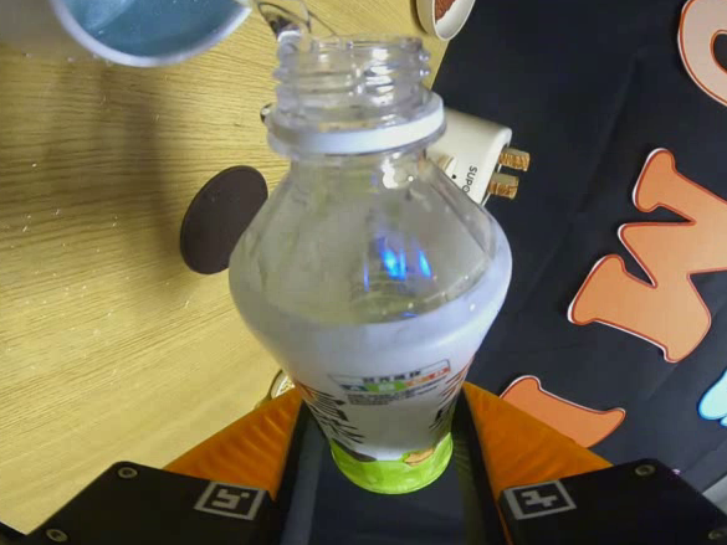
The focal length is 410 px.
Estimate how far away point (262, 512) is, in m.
0.061
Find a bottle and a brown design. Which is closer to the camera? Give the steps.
Bottle: at (370, 260), depth ~ 7.3 cm
Brown design: at (653, 309), depth ~ 57.0 cm
Depths: 7.3 < 57.0
Closer: bottle
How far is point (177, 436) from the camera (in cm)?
37.2
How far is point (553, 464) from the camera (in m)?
0.082
